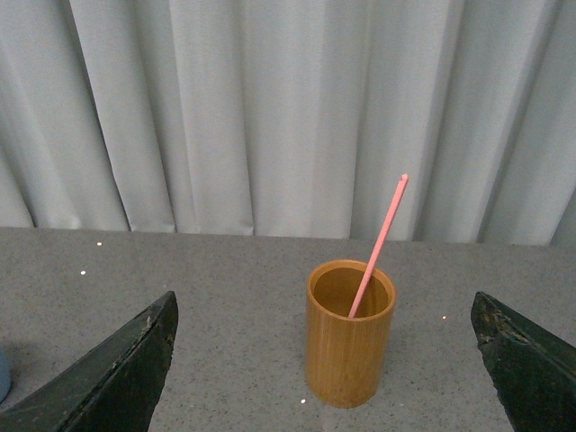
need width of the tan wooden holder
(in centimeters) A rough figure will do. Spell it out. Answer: seven centimetres
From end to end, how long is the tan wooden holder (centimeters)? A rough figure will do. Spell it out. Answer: fifteen centimetres
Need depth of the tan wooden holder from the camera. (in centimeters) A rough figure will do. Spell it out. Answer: thirty centimetres
